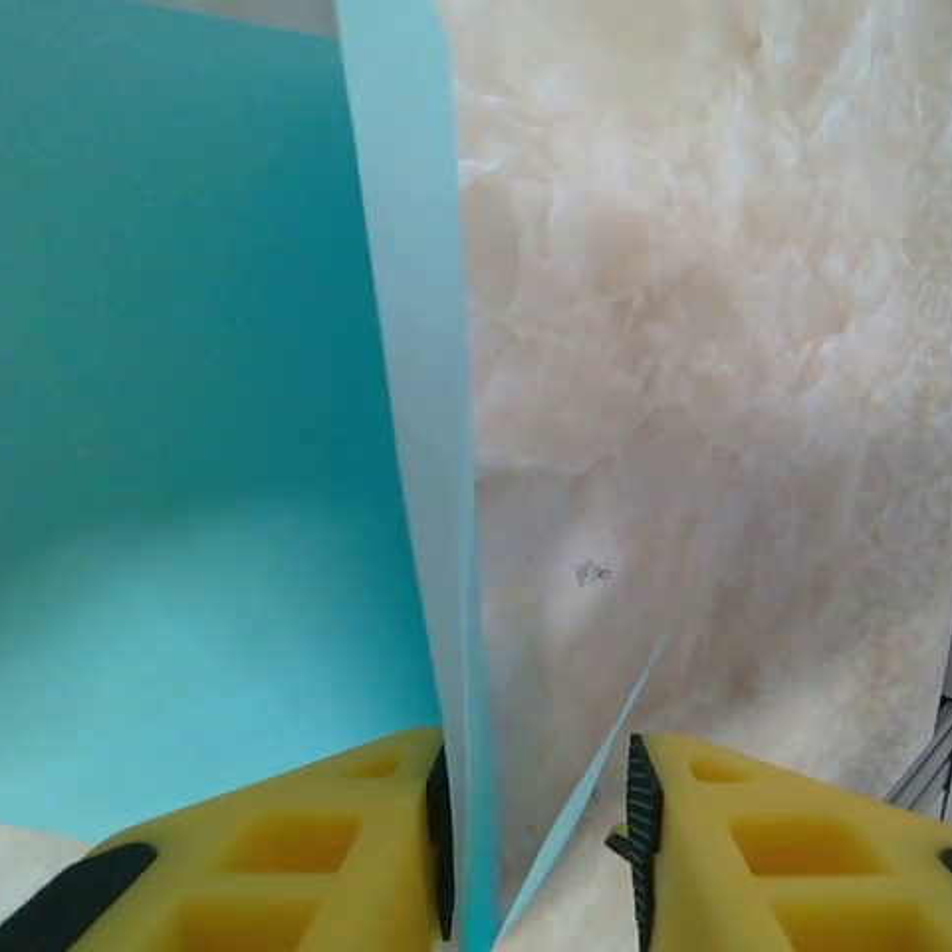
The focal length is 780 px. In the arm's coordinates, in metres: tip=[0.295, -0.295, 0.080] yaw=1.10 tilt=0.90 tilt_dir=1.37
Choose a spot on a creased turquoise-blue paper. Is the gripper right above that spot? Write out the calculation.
Creased turquoise-blue paper: pixel (171, 603)
Spot straight below the gripper: (265, 627)
Offset right in the picture ≈ -0.014 m
Offset up in the picture ≈ 0.008 m
Picture right, in the arm's axes = (cos(yaw), sin(yaw)) = (cos(1.10), sin(1.10)) = (0.454, 0.891)
Picture up, in the arm's axes = (-sin(yaw), cos(yaw)) = (-0.891, 0.454)
Move = offset right × picture right + offset up × picture up = -0.014 × (0.454, 0.891) + 0.008 × (-0.891, 0.454) = (-0.013, -0.009) m
Goal = tip + move = (0.295, -0.295) + (-0.013, -0.009) = (0.282, -0.304) m
Length of the move = √((-0.013)² + (-0.009)²) = 0.016 m
Lined up (within 0.02 m)? 0.016 < 0.02, so yes
